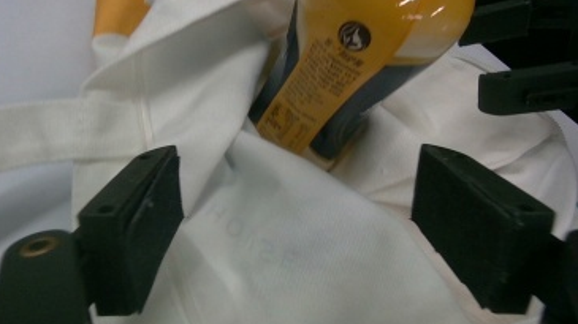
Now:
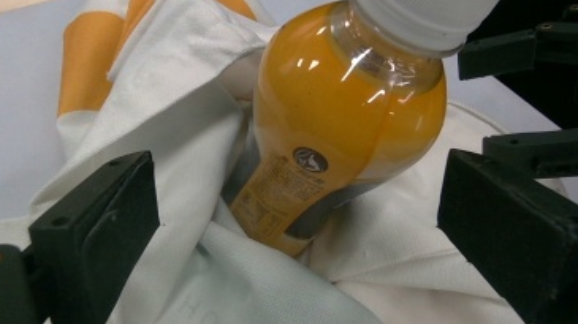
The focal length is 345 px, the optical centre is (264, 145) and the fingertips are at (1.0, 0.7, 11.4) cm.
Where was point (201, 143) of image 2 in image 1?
[234, 61]
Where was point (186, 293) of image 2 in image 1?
[212, 201]
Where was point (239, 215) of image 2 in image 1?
[266, 131]
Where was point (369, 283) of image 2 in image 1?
[383, 202]
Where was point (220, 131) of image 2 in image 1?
[252, 54]
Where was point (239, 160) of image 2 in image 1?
[269, 78]
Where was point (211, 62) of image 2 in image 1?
out of view
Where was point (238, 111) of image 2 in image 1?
[267, 41]
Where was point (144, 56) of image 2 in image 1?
out of view
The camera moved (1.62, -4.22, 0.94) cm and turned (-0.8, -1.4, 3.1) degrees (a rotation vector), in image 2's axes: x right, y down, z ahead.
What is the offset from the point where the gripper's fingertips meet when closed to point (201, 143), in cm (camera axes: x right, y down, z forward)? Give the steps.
Match in image 1: (234, 61)
Lens distortion: small
With the camera's turn undone = (234, 61) rotated by (0.8, 1.4, -3.1) degrees = (238, 58)
Shift in y = 58 - 143 = -85 px
Pixels from centre = 58 - 145 = -87 px
Depth = (focal length * move down - pixels from centre * move ahead) / shift = (345 * (-4.22) - (-87) * 0.94) / (-85) = (-1455.9 - (-81.78)) / (-85) = -1374.12 / (-85) = 16.2 cm
Right of the camera = (x - centre x) * depth / focal length = (201 - 264) * 16.2 / 345 = -3.0 cm
Down from the camera = (y - centre y) * depth / focal length = (143 - 145) * 16.2 / 345 = -0.1 cm
From the fingertips = (right, down, depth) - fingertips = (-3.0, -0.1, 16.2) - (1.0, 0.7, 11.4) = (-4.0, -0.8, 4.8) cm
Would closing now pinch that exact spot? no
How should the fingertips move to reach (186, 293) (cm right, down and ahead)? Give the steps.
Match in image 1: (212, 201)
Lens distortion: small
With the camera's turn undone = (212, 201) rotated by (0.8, 1.4, -3.1) degrees = (224, 198)
Shift in y = 198 - 293 = -95 px
Pixels from centre = 198 - 145 = 53 px
Depth = (focal length * move down - pixels from centre * move ahead) / shift = (345 * (-4.22) - 53 * 0.94) / (-95) = (-1455.9 - 49.82) / (-95) = -1505.72 / (-95) = 15.8 cm
Right of the camera = (x - centre x) * depth / focal length = (186 - 264) * 15.8 / 345 = -3.6 cm
Down from the camera = (y - centre y) * depth / focal length = (293 - 145) * 15.8 / 345 = 6.8 cm
From the fingertips = (right, down, depth) - fingertips = (-3.6, 6.8, 15.8) - (1.0, 0.7, 11.4) = (-4.6, 6.1, 4.4) cm
Would closing now pinch that exact spot? no
